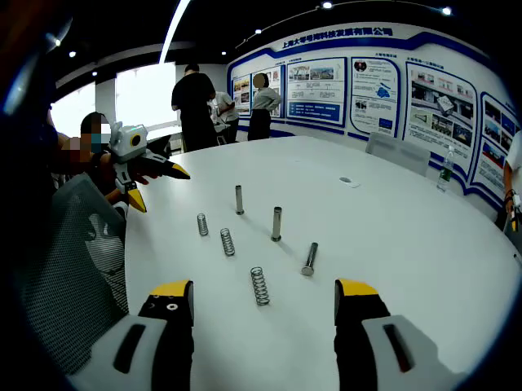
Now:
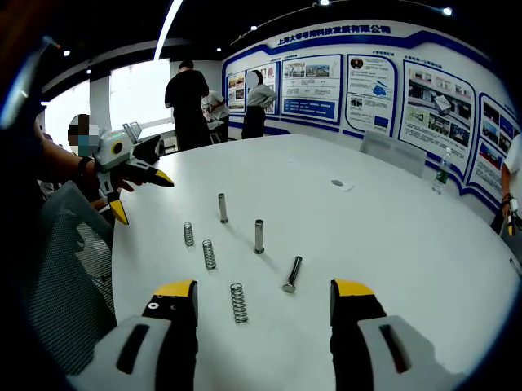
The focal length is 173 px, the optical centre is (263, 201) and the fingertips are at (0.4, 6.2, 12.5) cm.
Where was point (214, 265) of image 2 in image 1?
[232, 252]
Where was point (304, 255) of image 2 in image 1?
[319, 242]
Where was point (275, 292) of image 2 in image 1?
[293, 275]
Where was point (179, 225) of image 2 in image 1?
[193, 216]
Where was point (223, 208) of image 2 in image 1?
[239, 200]
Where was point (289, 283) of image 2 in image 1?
[307, 266]
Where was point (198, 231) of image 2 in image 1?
[212, 222]
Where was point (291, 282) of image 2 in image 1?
[309, 265]
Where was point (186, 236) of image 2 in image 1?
[200, 227]
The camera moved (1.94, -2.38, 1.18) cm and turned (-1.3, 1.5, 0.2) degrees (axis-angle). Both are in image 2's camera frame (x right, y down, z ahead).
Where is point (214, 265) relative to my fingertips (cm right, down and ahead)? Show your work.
Match in image 1: (232, 252)
Lens distortion: too large to triangulate
Depth by eye ≈ 23.2 cm
Right of the camera ≈ -7.3 cm
Down from the camera ≈ 9.4 cm
Offset = (right, down, depth) - fingertips = (-7.3, 9.4, 23.2) - (0.4, 6.2, 12.5) = (-7.7, 3.2, 10.7) cm
Would closing now pinch that exact spot? no
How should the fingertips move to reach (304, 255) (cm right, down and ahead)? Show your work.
Match in image 1: (319, 242)
Lens distortion: small
With the camera's turn undone = (319, 242) rotated by (1.3, -1.5, -0.2) degrees = (314, 237)
Parallax in y = 237 - 255 = -18 px
Pixels from centre = 237 - 201 = 36 px
Depth = (focal length · move down - pixels from centre · move ahead) / parallax = (173 · (-2.38) - 36 · 1.18) / (-18) = (-411.74 - 42.48) / (-18) = -454.22 / (-18) = 25.2 cm
Right of the camera ≈ 6.3 cm
Down from the camera ≈ 8.4 cm
Offset = (right, down, depth) - fingertips = (6.3, 8.4, 25.2) - (0.4, 6.2, 12.5) = (5.9, 2.2, 12.7) cm
Would closing now pinch that exact spot? no
